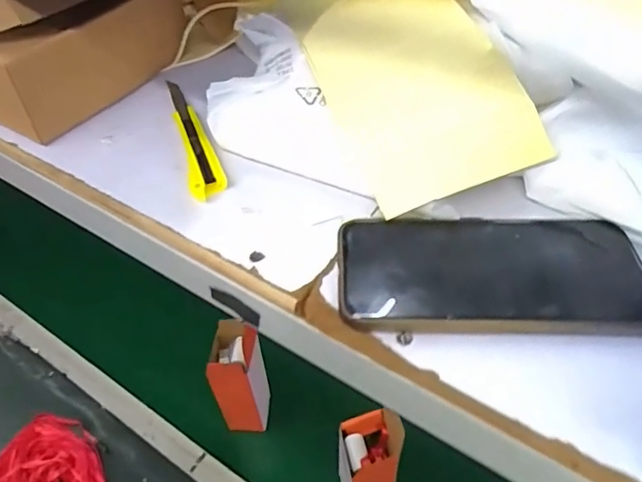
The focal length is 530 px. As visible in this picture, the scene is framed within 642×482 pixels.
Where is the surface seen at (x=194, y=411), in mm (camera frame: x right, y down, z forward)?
(-235, 317, 979)

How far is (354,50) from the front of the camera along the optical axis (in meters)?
0.390

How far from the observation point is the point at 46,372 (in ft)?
2.815

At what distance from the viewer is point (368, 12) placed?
393mm

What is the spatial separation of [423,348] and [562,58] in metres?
0.203

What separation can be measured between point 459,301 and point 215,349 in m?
0.510

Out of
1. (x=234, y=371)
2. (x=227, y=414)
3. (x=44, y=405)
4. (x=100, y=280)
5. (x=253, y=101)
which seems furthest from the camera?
(x=100, y=280)

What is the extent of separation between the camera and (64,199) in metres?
0.400

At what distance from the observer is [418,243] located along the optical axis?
0.315 metres

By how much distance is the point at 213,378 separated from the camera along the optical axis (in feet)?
2.248

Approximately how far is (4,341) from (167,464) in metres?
0.390

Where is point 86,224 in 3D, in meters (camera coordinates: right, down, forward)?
(-0.186, -0.013, 0.413)

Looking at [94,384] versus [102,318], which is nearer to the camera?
[94,384]

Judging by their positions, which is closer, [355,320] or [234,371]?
[355,320]

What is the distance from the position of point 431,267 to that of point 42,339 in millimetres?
850

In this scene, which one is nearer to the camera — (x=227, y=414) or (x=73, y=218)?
(x=73, y=218)

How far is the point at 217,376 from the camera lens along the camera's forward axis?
68.4cm

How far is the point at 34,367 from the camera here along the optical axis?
860 millimetres

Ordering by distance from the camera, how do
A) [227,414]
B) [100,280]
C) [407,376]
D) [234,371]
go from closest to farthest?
[407,376] → [234,371] → [227,414] → [100,280]

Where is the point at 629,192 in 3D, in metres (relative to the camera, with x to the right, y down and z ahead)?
(0.172, -0.027, 0.311)

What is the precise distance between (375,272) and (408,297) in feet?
0.074

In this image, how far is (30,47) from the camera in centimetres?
36.9

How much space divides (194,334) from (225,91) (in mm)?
672
